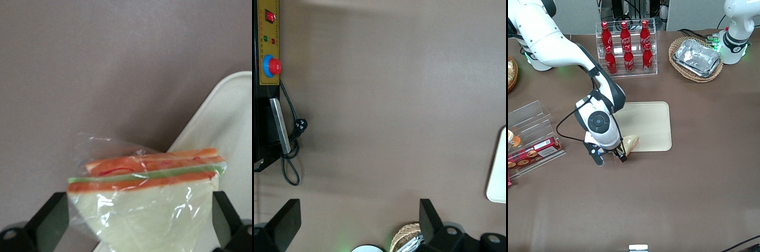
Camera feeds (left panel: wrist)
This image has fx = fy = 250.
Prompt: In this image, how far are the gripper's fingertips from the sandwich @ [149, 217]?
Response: 3.0 cm, roughly.

